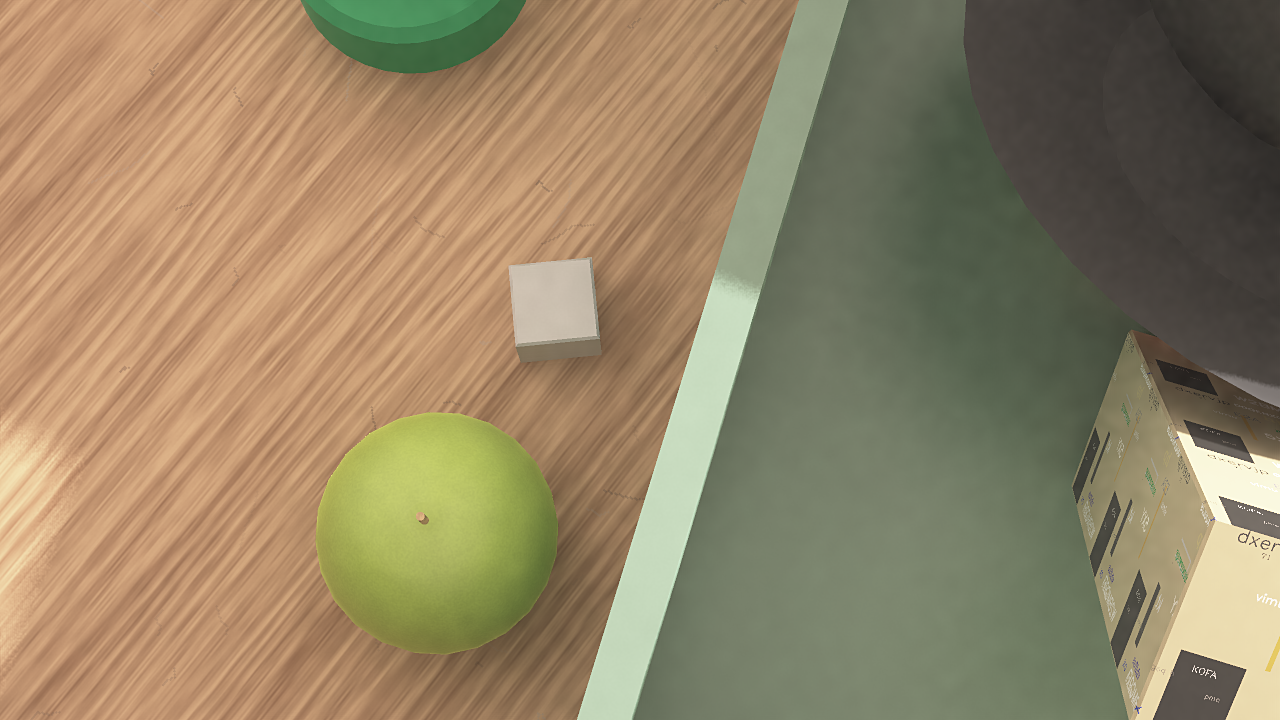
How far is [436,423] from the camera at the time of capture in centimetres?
52.8

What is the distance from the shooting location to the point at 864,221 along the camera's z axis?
59.3 cm

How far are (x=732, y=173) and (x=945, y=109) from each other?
7.6 centimetres

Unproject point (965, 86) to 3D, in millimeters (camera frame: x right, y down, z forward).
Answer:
(111, -93, 603)

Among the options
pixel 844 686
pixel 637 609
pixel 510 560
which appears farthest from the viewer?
pixel 844 686

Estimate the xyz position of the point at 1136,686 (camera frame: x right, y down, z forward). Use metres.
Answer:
(0.119, 0.078, 0.425)

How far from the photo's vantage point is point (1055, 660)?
56.4 centimetres

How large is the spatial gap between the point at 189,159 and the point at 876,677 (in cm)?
28.6

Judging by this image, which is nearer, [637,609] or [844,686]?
[637,609]

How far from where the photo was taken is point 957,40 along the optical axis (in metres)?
0.606

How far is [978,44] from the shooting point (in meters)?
0.504

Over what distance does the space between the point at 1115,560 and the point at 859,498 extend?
10.8 centimetres

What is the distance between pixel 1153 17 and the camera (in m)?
0.548

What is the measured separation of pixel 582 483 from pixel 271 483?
0.102m

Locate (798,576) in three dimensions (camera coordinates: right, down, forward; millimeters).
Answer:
(51, 70, 570)

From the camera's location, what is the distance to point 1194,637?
41.3 cm

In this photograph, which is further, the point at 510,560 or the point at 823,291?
the point at 823,291

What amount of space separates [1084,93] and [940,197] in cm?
8.5

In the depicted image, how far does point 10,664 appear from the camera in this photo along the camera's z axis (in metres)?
0.567

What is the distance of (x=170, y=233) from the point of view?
596mm

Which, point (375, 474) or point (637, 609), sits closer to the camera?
point (637, 609)

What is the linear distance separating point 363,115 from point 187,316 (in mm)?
90

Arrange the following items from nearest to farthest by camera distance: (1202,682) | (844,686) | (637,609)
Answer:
(1202,682), (637,609), (844,686)
